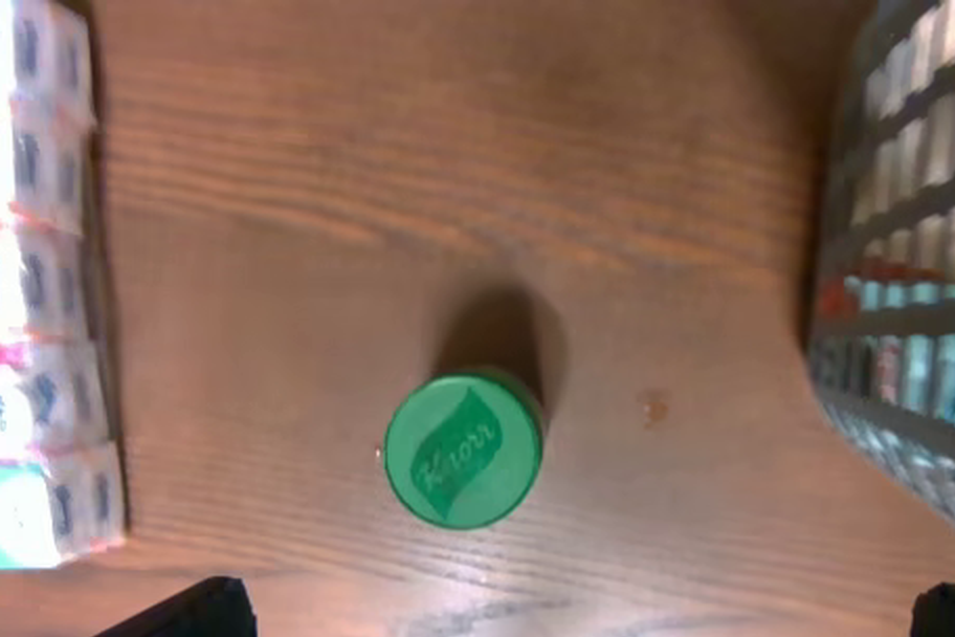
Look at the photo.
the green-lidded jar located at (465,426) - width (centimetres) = 7
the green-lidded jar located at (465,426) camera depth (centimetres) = 28
